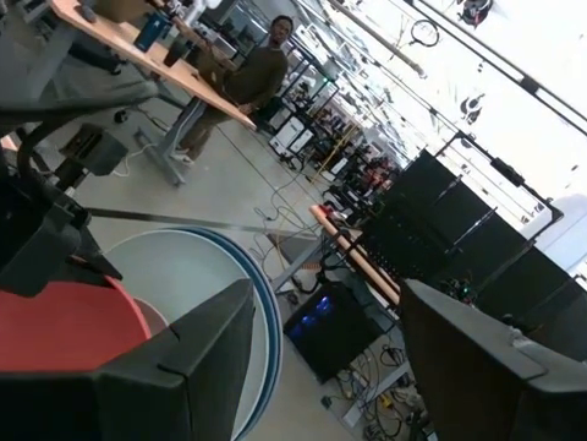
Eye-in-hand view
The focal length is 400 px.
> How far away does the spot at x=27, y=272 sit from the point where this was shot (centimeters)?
22.2 cm
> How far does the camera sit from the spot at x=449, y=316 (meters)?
0.080 m
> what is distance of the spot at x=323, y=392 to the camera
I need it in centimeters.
247.6 cm
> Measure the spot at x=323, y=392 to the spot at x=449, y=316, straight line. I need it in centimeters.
262.7 cm
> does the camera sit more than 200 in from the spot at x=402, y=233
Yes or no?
no
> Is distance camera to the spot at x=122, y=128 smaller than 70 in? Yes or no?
no
